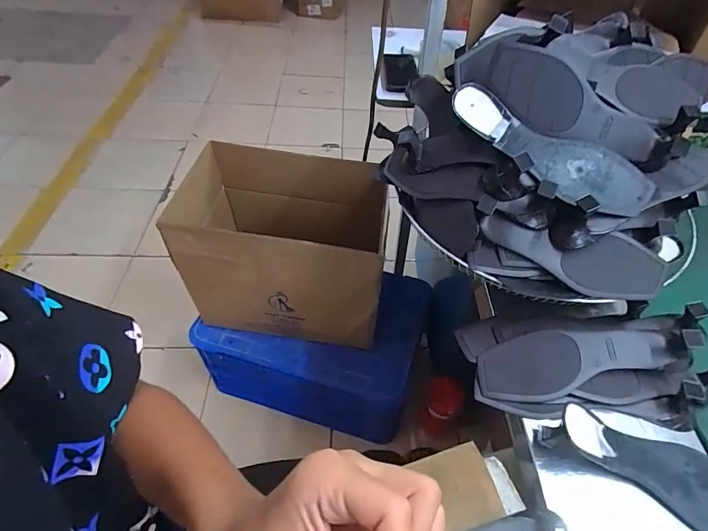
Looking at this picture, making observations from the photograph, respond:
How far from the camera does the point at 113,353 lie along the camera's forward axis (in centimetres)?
36.0

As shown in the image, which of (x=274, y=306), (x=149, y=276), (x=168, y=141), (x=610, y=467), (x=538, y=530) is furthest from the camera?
(x=168, y=141)

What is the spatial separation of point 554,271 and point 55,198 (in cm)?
208.9

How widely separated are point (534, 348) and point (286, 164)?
729 millimetres

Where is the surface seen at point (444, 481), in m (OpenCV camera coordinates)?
(0.085, 0.202, 0.367)

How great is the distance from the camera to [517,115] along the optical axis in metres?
0.459

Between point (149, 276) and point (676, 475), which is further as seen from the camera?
point (149, 276)

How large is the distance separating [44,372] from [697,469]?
59.2 centimetres

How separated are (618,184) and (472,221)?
170mm

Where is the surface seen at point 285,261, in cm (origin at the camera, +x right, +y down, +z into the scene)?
(-13.7, -0.8, 82.3)

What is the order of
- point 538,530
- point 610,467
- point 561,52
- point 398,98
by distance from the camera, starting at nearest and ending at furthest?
point 538,530 → point 610,467 → point 561,52 → point 398,98

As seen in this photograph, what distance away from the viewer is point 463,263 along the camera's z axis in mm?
482

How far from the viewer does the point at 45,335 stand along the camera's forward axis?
0.954 ft

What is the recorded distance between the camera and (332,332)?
3.250 ft

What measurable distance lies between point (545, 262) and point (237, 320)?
78.6 centimetres

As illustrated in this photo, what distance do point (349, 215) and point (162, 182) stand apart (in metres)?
1.240

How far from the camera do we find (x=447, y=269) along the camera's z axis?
157.4 cm

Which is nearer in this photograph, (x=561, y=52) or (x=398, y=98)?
(x=561, y=52)

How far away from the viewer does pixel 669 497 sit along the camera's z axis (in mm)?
379

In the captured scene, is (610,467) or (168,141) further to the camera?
(168,141)

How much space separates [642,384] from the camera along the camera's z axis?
0.436m

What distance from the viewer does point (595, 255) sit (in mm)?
450

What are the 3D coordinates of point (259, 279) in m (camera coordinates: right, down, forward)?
(-0.202, 0.029, 0.885)
